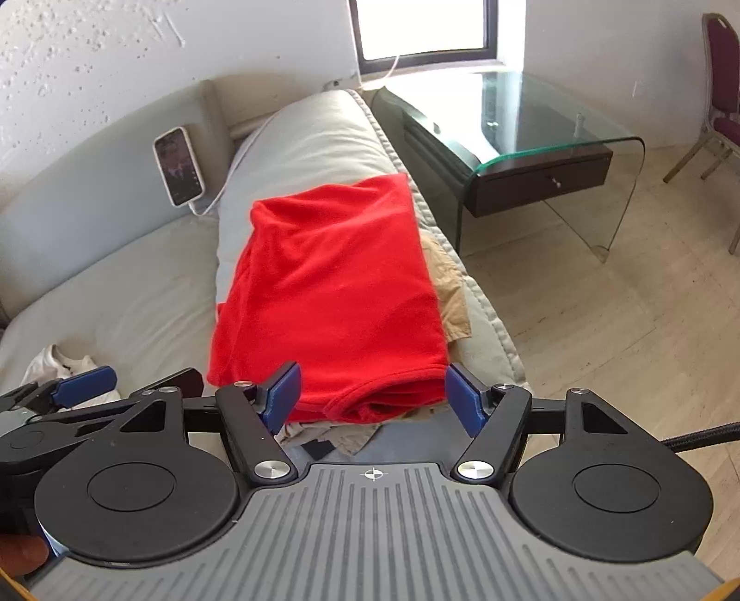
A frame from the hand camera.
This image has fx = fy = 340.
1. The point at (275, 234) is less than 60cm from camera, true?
yes
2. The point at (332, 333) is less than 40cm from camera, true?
yes
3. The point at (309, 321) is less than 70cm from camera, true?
yes
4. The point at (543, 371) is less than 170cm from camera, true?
yes
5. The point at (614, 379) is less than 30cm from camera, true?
no
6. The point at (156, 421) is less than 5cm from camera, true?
no
